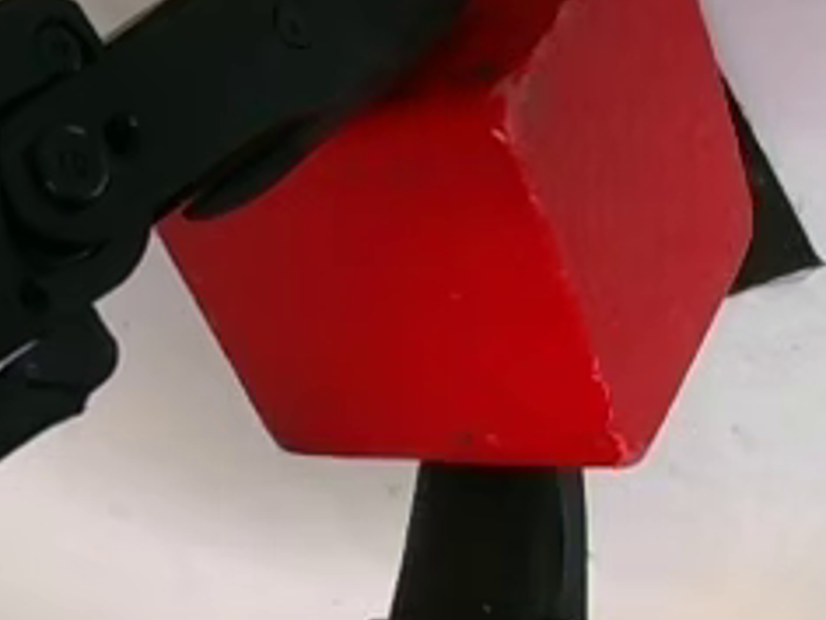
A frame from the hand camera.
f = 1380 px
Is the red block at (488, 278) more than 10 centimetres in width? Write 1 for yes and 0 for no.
0

